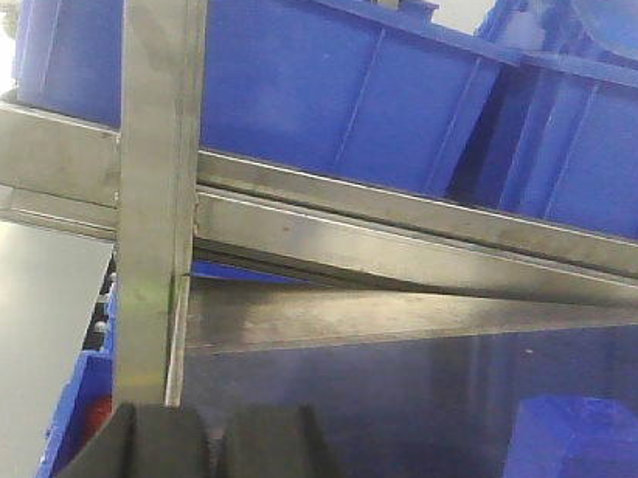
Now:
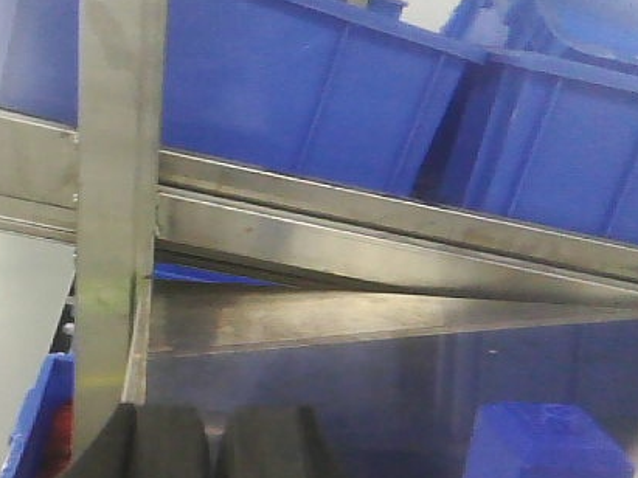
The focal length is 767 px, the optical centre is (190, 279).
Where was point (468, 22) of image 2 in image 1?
[502, 25]
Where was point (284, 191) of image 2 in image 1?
[320, 192]
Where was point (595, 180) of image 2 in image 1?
[631, 183]
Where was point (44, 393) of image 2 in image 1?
[79, 389]
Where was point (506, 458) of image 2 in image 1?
[548, 449]
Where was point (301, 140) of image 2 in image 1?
[337, 141]
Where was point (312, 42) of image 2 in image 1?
[349, 45]
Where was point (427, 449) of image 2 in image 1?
[465, 443]
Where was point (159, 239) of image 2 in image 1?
[197, 238]
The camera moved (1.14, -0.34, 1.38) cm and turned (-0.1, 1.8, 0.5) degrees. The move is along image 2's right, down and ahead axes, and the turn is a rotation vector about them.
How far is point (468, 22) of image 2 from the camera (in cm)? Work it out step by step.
Match in image 1: (502, 25)
Lens distortion: small
Corrected for the turn = (502, 25) rotated by (0.1, -1.8, -0.5) degrees = (472, 24)
Parallax in x = 472 - 468 = 4 px, too small to triangulate
Depth by eye ~ 86.9 cm
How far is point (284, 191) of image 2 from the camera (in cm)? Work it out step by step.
Match in image 1: (320, 192)
Lens distortion: small
Corrected for the turn = (320, 192) rotated by (0.1, -1.8, -0.5) degrees = (295, 190)
Parallax in x = 295 - 284 = 11 px
Pixels from centre = 295 - 190 = 105 px
Depth = (focal length * move right - pixels from centre * move ahead) / parallax = (767 * 1.14 - 105 * 1.38) / 11 = (874.38 - 144.9) / 11 = 729.48 / 11 = 66.3 cm
